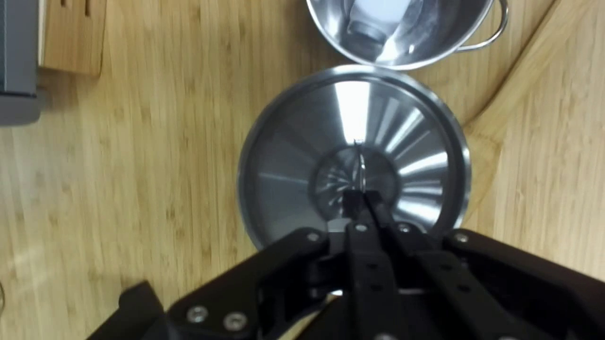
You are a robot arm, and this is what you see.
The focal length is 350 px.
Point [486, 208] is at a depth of 28.8 cm.
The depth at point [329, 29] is 25.8 cm.
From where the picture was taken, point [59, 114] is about 30.4 cm away.
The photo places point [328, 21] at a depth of 25.8 cm.
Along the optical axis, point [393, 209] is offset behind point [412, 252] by 6.2 cm.
